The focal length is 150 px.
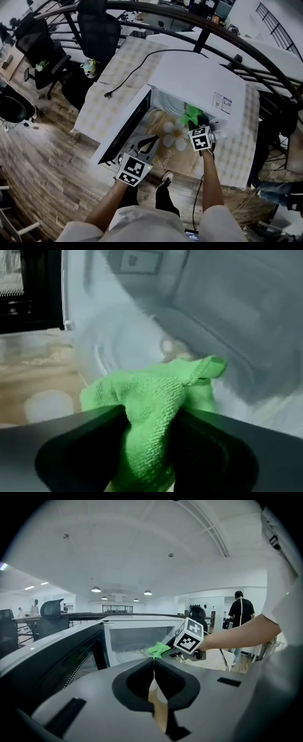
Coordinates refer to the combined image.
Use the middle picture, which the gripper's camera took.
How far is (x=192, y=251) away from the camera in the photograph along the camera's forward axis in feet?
0.92

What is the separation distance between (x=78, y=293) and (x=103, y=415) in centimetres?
22.3

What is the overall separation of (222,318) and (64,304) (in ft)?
1.08

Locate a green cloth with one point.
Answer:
(150, 399)

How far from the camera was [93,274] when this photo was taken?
8.60 inches

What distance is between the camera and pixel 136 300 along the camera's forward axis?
31.7 centimetres

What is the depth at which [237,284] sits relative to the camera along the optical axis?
256 mm

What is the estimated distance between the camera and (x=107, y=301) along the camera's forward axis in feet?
0.88

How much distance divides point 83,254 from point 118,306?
125 millimetres

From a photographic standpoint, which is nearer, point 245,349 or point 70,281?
point 70,281

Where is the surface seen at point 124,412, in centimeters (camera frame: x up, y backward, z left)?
(-2.5, -9.5, 1.6)

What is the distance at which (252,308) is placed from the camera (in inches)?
10.17

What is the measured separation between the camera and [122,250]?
0.22m

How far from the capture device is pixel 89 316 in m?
0.26

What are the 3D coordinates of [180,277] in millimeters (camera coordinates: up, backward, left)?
(233, -336, -76)

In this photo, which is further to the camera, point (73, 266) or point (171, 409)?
point (73, 266)

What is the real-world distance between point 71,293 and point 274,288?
0.36 metres
